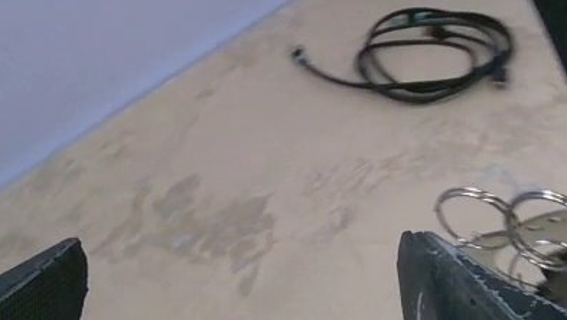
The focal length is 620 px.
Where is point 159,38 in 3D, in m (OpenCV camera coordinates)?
(-0.162, -0.159, 0.806)

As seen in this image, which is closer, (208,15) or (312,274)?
(312,274)

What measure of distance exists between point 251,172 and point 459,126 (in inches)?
8.26

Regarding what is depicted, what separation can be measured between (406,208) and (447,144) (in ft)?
0.30

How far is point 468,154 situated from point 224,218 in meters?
0.23

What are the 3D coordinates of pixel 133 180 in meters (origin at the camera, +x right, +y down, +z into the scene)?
(-0.157, 0.022, 0.649)

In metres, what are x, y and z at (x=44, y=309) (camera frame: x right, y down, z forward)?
(-0.042, 0.026, 0.110)

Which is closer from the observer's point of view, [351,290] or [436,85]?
[351,290]

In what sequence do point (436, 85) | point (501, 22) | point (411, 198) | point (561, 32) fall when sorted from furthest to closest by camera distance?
point (501, 22) → point (436, 85) → point (411, 198) → point (561, 32)

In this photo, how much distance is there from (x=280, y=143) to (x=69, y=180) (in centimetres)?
23.3

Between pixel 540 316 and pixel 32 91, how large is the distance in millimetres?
707

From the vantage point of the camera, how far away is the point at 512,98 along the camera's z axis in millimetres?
623

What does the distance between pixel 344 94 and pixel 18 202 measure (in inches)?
14.66

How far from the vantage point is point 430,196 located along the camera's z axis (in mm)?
545

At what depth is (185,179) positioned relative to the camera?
63.4cm

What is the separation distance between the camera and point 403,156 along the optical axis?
591 mm

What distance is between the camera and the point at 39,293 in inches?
4.28

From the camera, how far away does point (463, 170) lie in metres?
0.56

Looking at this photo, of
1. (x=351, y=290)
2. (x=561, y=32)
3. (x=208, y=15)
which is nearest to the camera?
(x=561, y=32)

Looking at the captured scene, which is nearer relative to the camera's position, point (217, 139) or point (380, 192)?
point (380, 192)

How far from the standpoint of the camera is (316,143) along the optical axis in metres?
0.63

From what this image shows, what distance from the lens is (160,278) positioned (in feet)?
1.77

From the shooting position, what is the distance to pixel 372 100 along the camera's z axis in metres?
0.67
